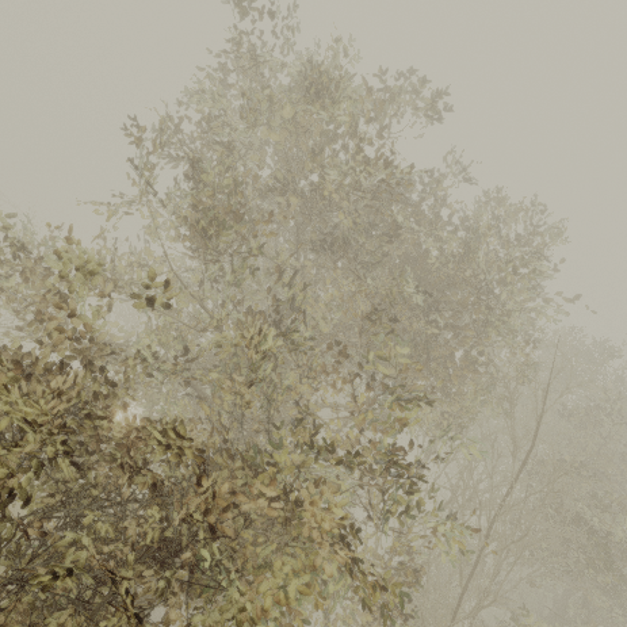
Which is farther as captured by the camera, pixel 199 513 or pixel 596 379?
pixel 596 379

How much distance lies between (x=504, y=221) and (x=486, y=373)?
2.96m

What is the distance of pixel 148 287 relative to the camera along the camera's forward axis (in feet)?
11.5

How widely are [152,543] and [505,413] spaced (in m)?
6.66

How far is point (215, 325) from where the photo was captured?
4.55m

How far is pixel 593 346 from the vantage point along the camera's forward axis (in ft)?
50.6

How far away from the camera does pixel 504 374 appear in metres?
7.97

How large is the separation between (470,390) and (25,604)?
23.1 feet

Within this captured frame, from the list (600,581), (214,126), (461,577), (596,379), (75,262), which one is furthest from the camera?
(596,379)

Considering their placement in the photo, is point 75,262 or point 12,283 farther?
point 12,283

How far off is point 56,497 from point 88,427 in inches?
25.9

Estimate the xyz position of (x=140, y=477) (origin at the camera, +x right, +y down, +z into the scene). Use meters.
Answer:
(-1.51, 1.44, 3.75)

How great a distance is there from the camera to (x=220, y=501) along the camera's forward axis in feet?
10.2

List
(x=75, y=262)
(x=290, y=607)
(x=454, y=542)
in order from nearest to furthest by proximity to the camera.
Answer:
(x=75, y=262)
(x=290, y=607)
(x=454, y=542)

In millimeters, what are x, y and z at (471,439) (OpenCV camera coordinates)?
(1541, 1226, 4083)

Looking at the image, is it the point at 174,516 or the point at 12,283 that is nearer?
the point at 174,516

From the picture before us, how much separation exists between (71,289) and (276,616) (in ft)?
11.2

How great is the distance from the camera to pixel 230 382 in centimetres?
457

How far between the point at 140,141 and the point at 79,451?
11.8 ft

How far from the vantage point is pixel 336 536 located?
14.7 ft

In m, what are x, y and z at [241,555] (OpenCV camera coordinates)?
(-0.70, 2.41, 4.17)

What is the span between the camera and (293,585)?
3075 millimetres

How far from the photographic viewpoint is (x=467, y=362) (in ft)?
24.9
